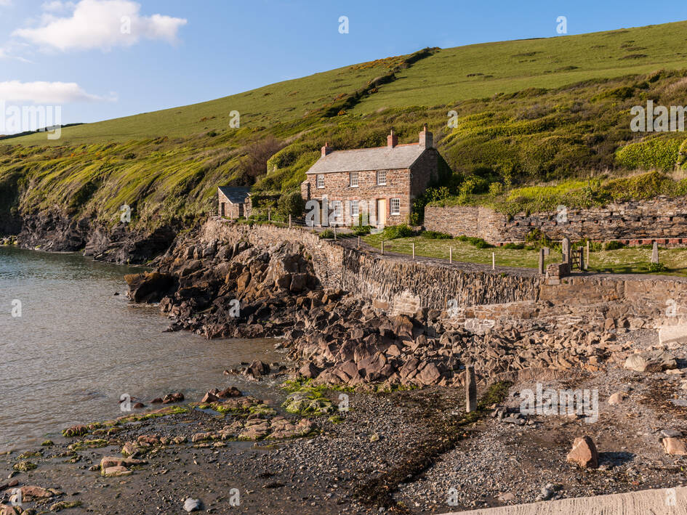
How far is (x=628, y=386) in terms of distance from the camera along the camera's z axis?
18039mm

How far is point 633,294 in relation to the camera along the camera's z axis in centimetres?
2288

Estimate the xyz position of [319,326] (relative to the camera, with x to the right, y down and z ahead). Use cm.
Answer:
(-128, 366, 2961)

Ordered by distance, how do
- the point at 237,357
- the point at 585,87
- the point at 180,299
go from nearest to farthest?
the point at 237,357 → the point at 180,299 → the point at 585,87

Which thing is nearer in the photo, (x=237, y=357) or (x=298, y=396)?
(x=298, y=396)

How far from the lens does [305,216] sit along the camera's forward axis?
4833 cm

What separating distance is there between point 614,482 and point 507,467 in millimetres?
2468

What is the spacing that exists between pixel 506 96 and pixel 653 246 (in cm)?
5559

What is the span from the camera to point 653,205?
1211 inches

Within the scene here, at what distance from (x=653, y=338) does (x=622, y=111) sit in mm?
42913

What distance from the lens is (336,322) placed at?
29280 millimetres

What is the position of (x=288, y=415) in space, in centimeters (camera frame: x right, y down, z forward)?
(-191, 553, 1961)

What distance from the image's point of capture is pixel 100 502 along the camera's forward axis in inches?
551

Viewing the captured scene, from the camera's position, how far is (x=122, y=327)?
3366cm

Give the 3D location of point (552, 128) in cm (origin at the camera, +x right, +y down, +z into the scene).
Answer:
(2127, -1316, 5628)

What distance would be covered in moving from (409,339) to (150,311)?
21.1 m

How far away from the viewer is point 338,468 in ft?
49.5

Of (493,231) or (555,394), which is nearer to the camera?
(555,394)

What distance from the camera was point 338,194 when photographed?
4667 centimetres

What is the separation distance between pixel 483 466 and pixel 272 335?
18.1m

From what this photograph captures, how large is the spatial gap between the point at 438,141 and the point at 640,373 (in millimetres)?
47153

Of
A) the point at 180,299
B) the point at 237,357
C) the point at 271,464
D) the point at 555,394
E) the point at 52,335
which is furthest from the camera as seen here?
the point at 180,299

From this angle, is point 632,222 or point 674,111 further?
point 674,111
